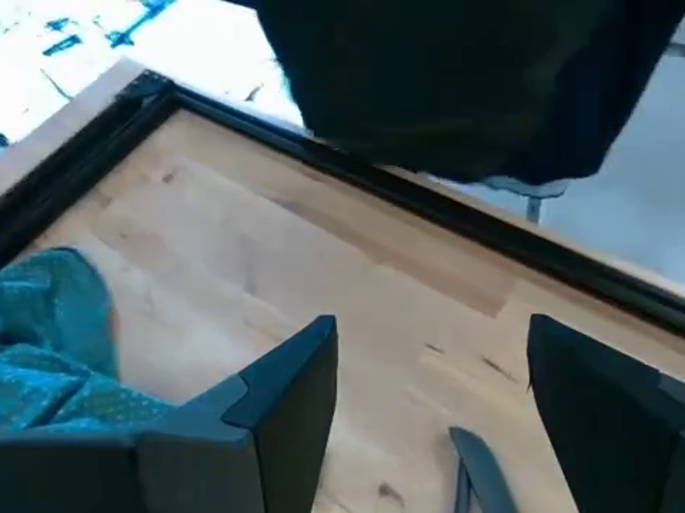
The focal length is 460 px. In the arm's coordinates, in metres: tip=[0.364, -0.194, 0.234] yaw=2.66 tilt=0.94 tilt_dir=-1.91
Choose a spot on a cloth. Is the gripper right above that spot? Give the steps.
Cloth: at (27, 365)
Where the gripper would land: (481, 475)
Gap right in the image ≈ -0.354 m
Gap up in the image ≈ 0.084 m
Image right, in the arm's axes = (cos(yaw), sin(yaw)) = (cos(2.66), sin(2.66)) = (-0.886, 0.463)
Image up, in the arm's axes = (-sin(yaw), cos(yaw)) = (-0.463, -0.886)
Move = gap right * image right + gap up * image up = -0.354 * (-0.886, 0.463) + 0.084 * (-0.463, -0.886) = (0.275, -0.238) m
Target = tip + move = (0.364, -0.194) + (0.275, -0.238) = (0.639, -0.432) m
Distance to move = sqrt(0.275^2 + (-0.238)^2) = 0.364 m
Lined up (within 0.02 m)? 0.364 >= 0.02, so no
